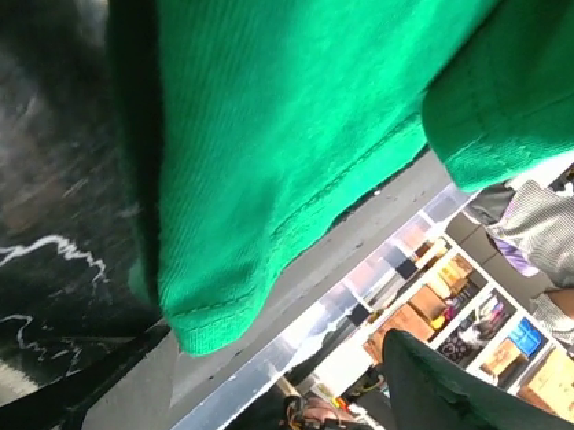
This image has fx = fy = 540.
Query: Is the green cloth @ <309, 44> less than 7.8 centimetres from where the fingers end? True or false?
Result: false
